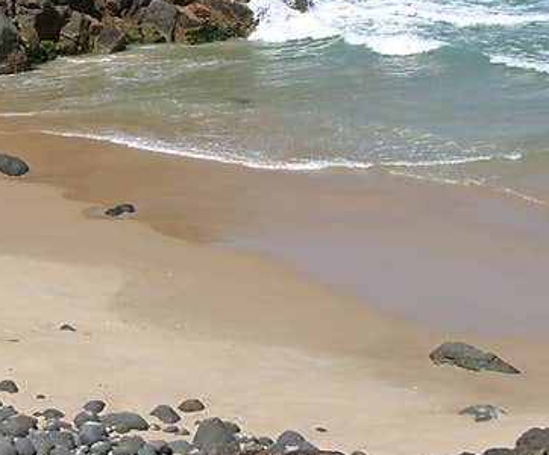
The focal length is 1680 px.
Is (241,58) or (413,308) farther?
(241,58)

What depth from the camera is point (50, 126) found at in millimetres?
30490

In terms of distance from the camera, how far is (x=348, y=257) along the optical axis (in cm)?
2428

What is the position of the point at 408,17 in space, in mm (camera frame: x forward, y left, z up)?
(37929, -3014, 4722)

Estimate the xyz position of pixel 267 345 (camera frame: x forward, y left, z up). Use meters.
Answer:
(20.91, 0.09, -1.46)

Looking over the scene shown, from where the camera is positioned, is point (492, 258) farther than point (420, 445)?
Yes

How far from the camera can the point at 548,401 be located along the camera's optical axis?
1935 centimetres

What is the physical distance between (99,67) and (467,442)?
59.9ft

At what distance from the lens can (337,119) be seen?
102ft

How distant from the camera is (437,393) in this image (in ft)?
63.9

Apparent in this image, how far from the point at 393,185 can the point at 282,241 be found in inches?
122

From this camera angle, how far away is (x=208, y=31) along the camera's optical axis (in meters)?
36.5

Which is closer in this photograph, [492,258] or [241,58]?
[492,258]

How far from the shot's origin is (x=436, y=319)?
72.4 ft

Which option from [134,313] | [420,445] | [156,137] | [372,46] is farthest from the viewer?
[372,46]

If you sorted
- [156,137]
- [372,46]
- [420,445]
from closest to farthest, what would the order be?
[420,445] → [156,137] → [372,46]

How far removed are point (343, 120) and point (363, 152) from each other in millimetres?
1982

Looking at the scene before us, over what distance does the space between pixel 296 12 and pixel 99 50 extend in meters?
4.96

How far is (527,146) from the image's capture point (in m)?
28.9

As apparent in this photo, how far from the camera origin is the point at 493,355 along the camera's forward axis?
20.6 m

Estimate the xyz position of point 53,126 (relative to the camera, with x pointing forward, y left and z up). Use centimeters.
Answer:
(3051, 401, 183)

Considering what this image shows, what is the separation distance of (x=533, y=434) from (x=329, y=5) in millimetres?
22591

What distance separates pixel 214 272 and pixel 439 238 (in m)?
3.55
